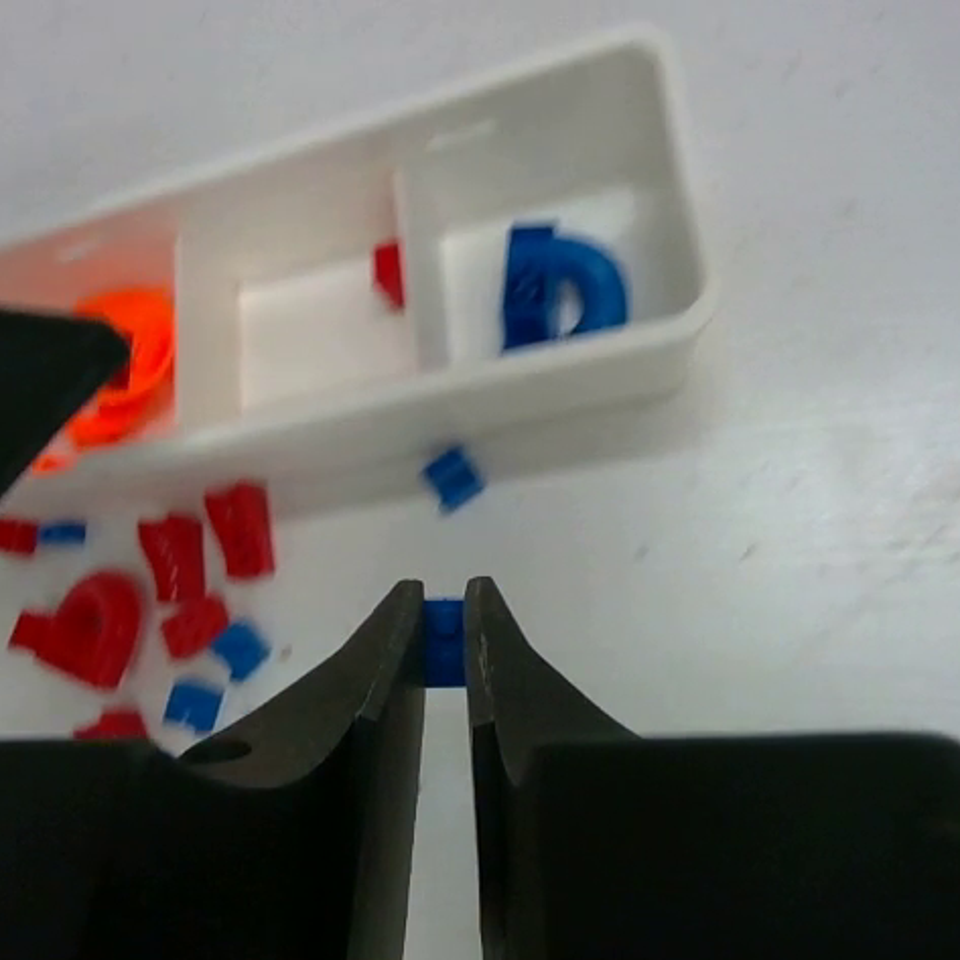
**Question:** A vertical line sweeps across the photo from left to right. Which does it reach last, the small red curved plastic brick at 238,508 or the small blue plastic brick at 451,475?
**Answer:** The small blue plastic brick.

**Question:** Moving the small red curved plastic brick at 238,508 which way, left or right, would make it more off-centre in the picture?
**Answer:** Left.

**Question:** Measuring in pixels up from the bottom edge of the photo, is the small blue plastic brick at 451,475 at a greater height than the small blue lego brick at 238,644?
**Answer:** Yes.

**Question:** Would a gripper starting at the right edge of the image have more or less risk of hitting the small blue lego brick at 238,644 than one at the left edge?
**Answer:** Less.

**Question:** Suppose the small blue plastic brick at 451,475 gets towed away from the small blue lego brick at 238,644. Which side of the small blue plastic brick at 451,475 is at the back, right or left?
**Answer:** Left.

